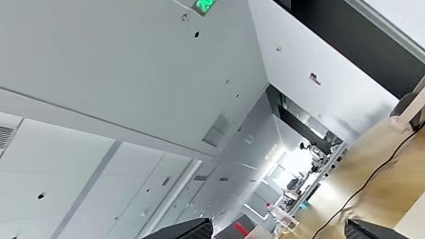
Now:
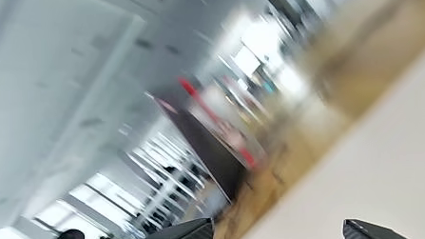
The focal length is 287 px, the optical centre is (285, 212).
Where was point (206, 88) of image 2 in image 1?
[255, 228]
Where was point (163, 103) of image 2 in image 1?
out of view
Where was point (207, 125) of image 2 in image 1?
out of view
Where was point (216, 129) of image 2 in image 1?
out of view
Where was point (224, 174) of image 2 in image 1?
out of view
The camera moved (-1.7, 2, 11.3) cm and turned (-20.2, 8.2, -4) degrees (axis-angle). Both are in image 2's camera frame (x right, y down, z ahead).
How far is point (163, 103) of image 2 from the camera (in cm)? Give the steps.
In image 1: out of view, so can't triangulate
Depth ≈ 47.5 cm
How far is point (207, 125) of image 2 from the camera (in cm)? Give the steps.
In image 1: out of view, so can't triangulate
Depth ≈ 53.5 cm
